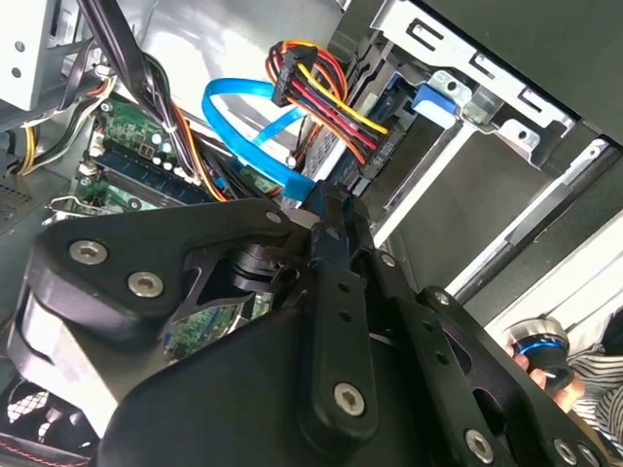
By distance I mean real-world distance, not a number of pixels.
**Let me check the distance from the spot at pixel column 364, row 83 to the spot at pixel column 86, row 449.**
13.3 in.

**Could you estimate how far the spot at pixel column 468, row 158 is from the camera?**
10.1 in.

**Which one is farther, camera-wise: the spot at pixel column 456, row 362 or the spot at pixel column 86, row 449?**
The spot at pixel column 86, row 449.

**Quick one: depth of the spot at pixel column 110, row 192?**
13.1 in.

**Are the camera and the spot at pixel column 364, row 83 separated by more than 3 in?**
Yep.

**Quick check: how far is the spot at pixel column 90, row 441 from the spot at pixel column 276, row 146?**
11.1 in.

**I need to know if the spot at pixel column 276, row 146 is closer than 5 in to the camera.**
Nope.

